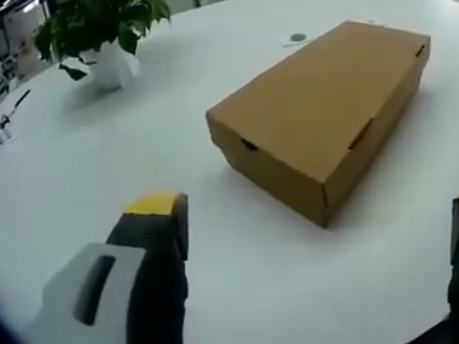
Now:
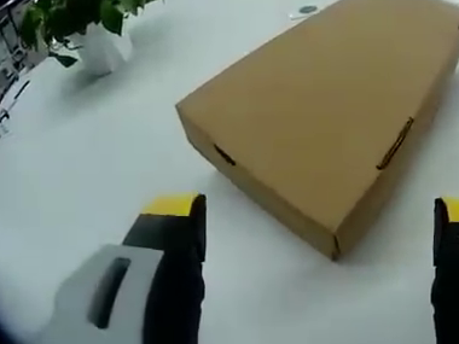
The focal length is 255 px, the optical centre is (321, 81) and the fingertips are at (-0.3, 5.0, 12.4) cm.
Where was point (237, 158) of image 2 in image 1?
[260, 144]
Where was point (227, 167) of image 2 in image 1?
[246, 156]
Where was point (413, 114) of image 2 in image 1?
[374, 115]
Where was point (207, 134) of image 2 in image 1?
[236, 131]
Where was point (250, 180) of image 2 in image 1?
[266, 160]
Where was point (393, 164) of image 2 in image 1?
[359, 147]
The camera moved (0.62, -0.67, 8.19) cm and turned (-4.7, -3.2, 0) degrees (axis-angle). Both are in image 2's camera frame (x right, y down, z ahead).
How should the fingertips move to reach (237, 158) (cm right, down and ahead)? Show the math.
Match in image 1: (260, 144)
Lens distortion: small
Without the rotation = (260, 144) rotated by (4.7, 3.2, 0) degrees = (276, 122)
Disparity in x = 276 - 237 = 39 px
Pixels from centre = 276 - 321 = -45 px
Depth = (focal length × move right - pixels from centre × move ahead) / disparity = (255 × 0.62 - (-45) × 8.19) / 39 = (158.1 - (-368.55)) / 39 = 526.65 / 39 = 13.5 cm
Right of the camera ≈ -4.8 cm
Down from the camera ≈ 4.4 cm
From the fingertips = (right, down, depth) - fingertips = (-4.8, 4.4, 13.5) - (-0.3, 5.0, 12.4) = (-4.5, -0.6, 1.1) cm
Between the fingers? maybe
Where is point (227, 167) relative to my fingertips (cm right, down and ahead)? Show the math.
Match in image 1: (246, 156)
Lens distortion: too large to triangulate
Estimated depth ≈ 15.3 cm
Right of the camera ≈ -6.2 cm
Down from the camera ≈ 5.6 cm
From the fingertips = (right, down, depth) - fingertips = (-6.2, 5.6, 15.3) - (-0.3, 5.0, 12.4) = (-5.9, 0.6, 2.9) cm
Between the fingers? no
